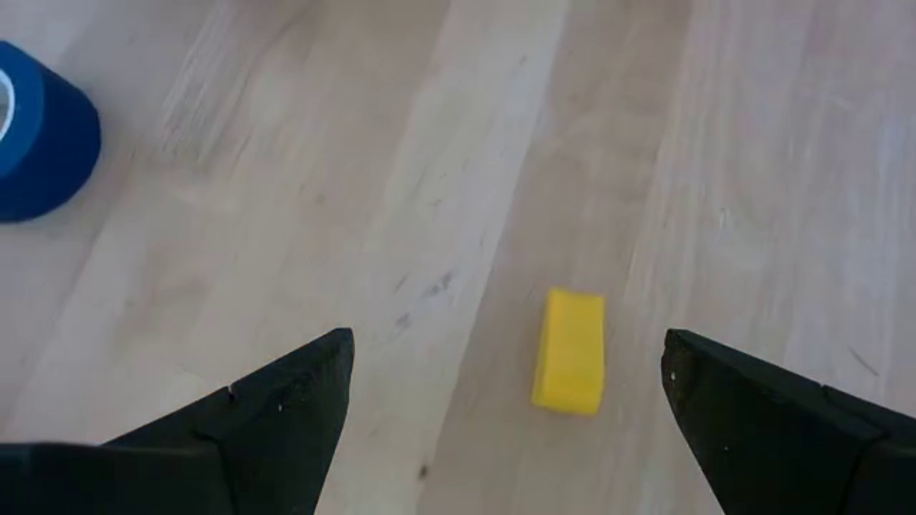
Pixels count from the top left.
the small yellow block vertical misalignment, end effector frame (centimetres; use signs: + is down): 1.9
forward gripper travel left to the small yellow block (centimetres): 2.4
the small yellow block sideways correction (centimetres; positive means right): 2.2
